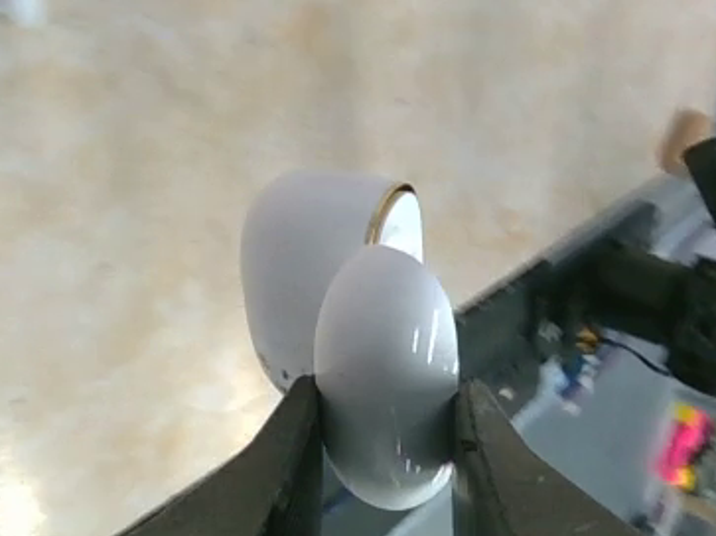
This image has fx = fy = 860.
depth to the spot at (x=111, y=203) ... 0.283 m
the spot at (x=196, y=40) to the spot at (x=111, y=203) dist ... 0.062 m
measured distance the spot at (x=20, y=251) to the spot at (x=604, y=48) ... 0.405 m
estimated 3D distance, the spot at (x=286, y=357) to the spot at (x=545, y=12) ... 0.370 m
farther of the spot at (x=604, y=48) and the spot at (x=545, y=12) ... The spot at (x=604, y=48)
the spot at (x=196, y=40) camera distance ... 0.289 m
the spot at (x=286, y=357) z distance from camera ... 0.151 m
